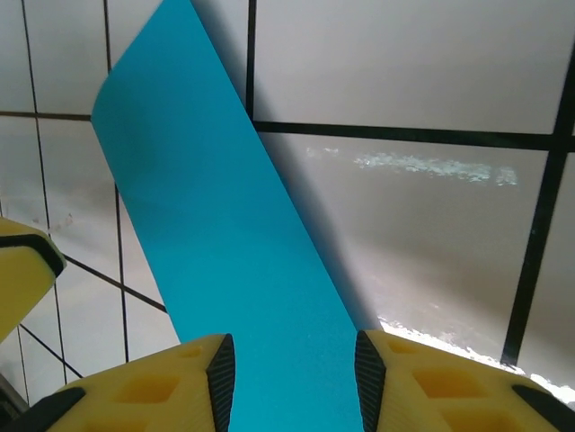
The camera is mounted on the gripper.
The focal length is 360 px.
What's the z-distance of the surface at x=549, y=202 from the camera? 0.09 m
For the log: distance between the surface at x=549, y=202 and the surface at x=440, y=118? 0.03 m
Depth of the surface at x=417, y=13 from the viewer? 0.10 m
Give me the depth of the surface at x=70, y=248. 0.25 m
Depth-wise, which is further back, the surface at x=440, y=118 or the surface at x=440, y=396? the surface at x=440, y=118
